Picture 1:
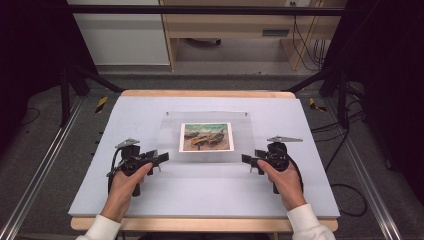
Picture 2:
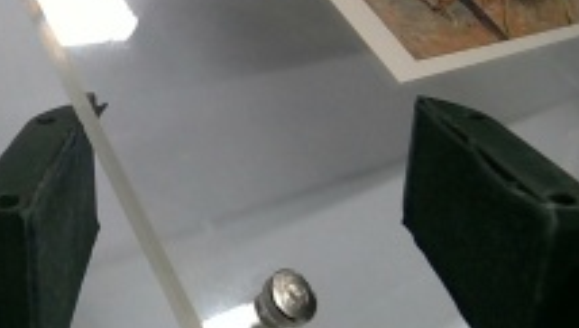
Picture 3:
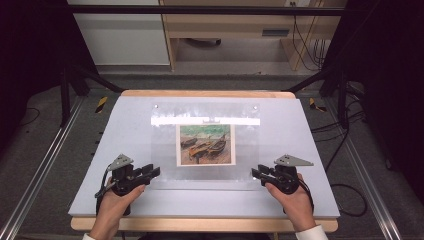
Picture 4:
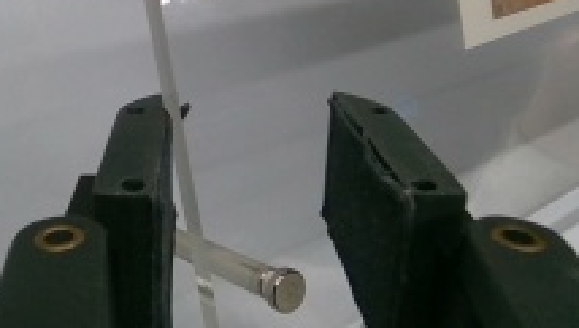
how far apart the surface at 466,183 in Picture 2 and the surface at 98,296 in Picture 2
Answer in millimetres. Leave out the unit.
95
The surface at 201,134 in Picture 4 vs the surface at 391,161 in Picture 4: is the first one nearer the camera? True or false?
False.
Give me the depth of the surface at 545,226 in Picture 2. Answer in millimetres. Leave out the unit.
73
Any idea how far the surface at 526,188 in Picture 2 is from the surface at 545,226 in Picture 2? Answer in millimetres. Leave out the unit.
6
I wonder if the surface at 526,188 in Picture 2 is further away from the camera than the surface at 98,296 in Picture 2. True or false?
False.
